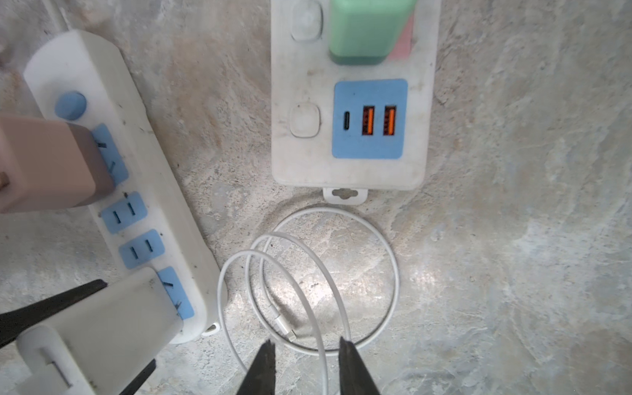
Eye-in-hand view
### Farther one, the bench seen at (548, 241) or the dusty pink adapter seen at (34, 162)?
the bench

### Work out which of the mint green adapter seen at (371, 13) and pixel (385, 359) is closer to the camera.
the mint green adapter seen at (371, 13)

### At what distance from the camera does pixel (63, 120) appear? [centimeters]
16 cm

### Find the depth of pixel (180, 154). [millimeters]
181 mm

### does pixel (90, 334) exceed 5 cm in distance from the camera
yes

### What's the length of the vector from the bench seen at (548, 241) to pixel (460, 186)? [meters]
0.06 m

